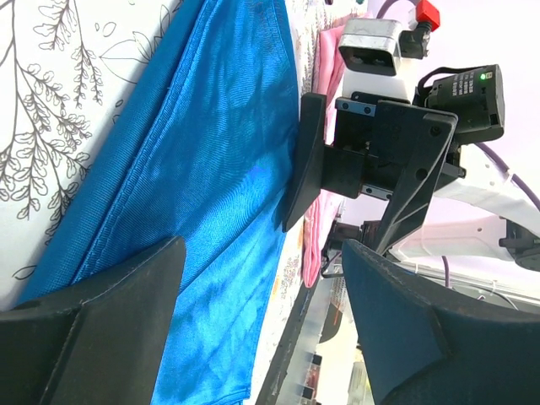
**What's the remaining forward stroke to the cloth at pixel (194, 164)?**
33 millimetres

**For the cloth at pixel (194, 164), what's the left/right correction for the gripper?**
left by 31 millimetres

